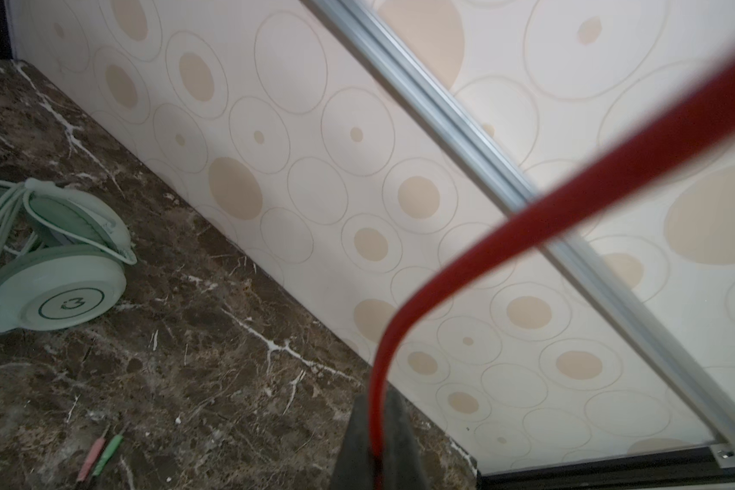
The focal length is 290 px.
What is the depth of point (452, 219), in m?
0.390
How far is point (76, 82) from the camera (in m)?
0.482
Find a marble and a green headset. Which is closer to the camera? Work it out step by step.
Marble: pixel (208, 365), depth ≈ 41.7 cm
Green headset: pixel (62, 284), depth ≈ 29.5 cm
Compare the depths: 29.5 < 41.7
Closer to the camera: green headset
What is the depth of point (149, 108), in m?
0.464
